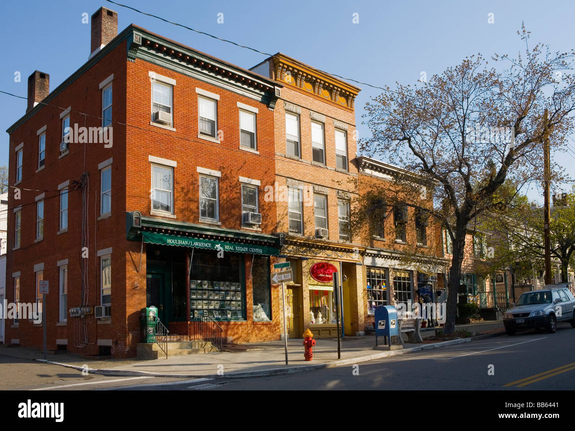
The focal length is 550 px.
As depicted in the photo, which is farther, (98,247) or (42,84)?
(42,84)

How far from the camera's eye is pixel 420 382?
1071 centimetres

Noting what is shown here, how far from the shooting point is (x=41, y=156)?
25.1 metres

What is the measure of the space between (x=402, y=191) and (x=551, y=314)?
24.9 feet

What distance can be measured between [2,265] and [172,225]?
14.4m

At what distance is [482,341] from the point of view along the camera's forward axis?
20.9 metres

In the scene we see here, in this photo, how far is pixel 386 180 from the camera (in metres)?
30.6

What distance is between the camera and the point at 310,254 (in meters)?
24.8

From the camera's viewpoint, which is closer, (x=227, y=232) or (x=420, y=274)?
(x=227, y=232)

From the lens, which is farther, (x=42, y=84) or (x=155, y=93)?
(x=42, y=84)

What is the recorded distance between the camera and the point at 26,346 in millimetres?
24228

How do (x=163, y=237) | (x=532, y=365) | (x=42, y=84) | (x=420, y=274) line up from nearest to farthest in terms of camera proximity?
(x=532, y=365) → (x=163, y=237) → (x=42, y=84) → (x=420, y=274)

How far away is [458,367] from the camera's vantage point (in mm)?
12515

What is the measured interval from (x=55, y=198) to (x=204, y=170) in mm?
6904

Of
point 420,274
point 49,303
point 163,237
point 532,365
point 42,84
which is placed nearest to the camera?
point 532,365

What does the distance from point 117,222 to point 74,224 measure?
359cm

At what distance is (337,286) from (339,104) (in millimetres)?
14534

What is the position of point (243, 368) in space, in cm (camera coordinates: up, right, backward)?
(-414, -118, -1483)

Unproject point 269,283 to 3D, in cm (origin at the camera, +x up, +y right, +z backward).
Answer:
(-290, -75, -2322)

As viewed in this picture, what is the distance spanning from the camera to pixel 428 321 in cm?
2998

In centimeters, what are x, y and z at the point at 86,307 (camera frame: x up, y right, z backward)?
(-332, -722, -1972)

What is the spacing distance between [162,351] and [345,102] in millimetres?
16690

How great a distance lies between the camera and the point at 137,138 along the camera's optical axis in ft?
63.1
